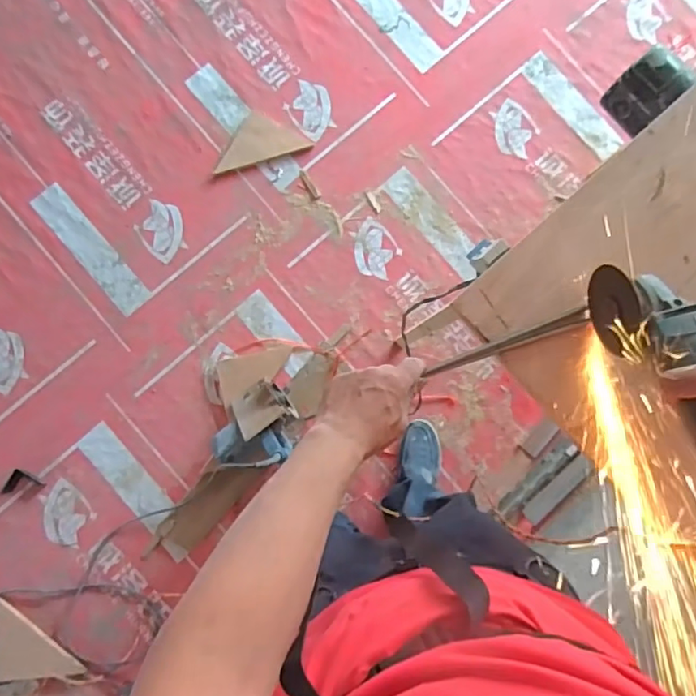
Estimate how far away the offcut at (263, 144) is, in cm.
143.6
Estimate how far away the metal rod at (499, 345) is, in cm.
61.9
